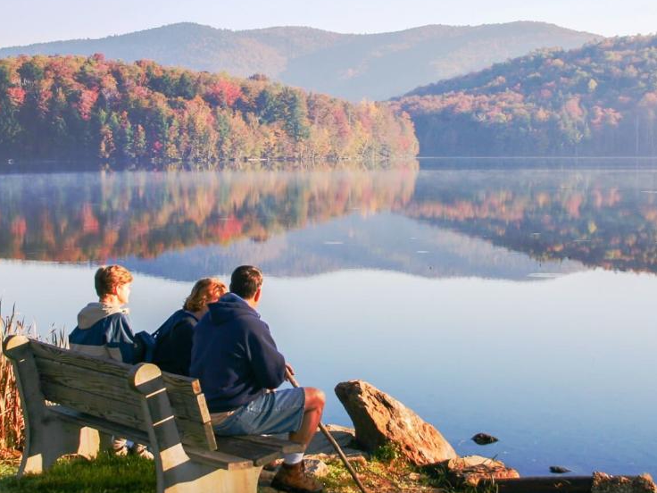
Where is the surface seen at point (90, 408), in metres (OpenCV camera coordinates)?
(-1.22, 0.83, 5.37)

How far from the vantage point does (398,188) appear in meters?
58.4

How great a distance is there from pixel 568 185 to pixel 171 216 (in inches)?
1109

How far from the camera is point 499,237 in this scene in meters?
30.9

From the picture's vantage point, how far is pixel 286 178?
70.2m

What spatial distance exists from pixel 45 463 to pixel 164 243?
75.2 ft

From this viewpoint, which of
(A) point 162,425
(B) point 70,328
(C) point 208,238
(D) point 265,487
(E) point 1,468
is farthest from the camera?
(C) point 208,238

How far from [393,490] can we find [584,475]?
5.05 feet

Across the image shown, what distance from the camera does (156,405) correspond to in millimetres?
4659

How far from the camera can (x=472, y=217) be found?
37798 millimetres

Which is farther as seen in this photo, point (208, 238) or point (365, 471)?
point (208, 238)

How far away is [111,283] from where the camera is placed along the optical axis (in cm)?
592

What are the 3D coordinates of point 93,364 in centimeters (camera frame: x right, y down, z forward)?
(-114, 57, 508)

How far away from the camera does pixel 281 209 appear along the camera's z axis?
41554 mm

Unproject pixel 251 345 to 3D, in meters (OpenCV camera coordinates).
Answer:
(-0.38, 0.48, 5.08)

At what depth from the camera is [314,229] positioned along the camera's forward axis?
33.4 meters

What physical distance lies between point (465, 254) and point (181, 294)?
9416mm

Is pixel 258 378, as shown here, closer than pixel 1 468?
Yes

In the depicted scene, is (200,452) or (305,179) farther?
(305,179)

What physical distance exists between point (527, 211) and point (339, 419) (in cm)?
3140

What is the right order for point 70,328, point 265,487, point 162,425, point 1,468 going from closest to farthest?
point 162,425
point 265,487
point 1,468
point 70,328

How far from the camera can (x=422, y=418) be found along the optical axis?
10398 millimetres

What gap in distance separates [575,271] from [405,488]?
16420 millimetres
